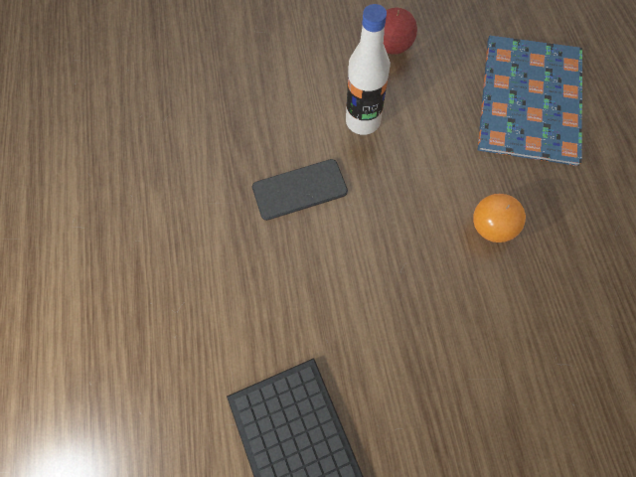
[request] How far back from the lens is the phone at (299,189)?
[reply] 78.2 cm
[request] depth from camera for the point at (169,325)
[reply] 71.5 cm
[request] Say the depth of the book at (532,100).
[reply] 83.2 cm
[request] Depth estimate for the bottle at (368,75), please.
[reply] 69.1 cm
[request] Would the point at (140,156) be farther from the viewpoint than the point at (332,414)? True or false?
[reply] true
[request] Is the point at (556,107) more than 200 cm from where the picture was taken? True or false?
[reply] false
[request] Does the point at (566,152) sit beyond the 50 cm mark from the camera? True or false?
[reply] true
